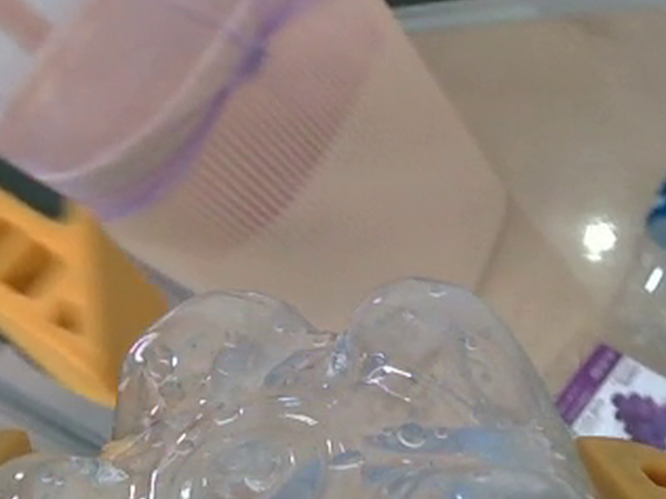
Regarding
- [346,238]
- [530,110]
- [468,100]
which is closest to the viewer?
[346,238]

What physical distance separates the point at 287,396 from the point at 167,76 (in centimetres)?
60.2

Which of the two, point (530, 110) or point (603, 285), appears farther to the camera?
point (530, 110)

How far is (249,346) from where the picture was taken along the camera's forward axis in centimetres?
8.1

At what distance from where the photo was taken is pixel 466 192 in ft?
1.97

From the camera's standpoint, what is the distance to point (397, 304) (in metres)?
0.09

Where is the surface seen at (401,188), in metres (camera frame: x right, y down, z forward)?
(0.044, -0.041, 0.543)

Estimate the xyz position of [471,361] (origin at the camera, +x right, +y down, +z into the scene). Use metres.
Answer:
(0.013, 0.010, 0.080)

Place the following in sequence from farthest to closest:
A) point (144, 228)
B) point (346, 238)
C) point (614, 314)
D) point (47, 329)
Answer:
point (614, 314)
point (346, 238)
point (144, 228)
point (47, 329)

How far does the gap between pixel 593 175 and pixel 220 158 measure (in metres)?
0.32

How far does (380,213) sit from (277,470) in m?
0.47

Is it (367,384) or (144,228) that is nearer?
(367,384)

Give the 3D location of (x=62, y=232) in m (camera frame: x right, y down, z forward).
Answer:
(-0.052, -0.003, 0.159)

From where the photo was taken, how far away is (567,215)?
0.62m

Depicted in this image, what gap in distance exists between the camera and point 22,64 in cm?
76.4

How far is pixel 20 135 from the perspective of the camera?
0.57 meters

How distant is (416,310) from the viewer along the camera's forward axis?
0.276 ft

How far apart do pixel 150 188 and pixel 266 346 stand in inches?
14.38

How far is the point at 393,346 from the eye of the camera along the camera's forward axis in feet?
0.26

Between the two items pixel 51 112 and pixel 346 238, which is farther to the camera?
pixel 51 112

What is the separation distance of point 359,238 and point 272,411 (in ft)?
1.49

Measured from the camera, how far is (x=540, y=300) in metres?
0.60

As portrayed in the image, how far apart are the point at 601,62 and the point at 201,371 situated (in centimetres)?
67.5
